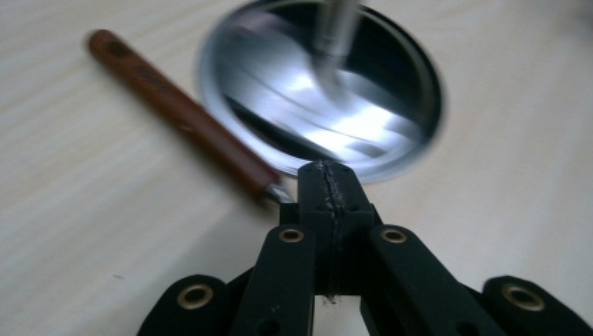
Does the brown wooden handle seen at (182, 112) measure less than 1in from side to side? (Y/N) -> Y
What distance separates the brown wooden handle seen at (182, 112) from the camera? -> roughly 14.3cm
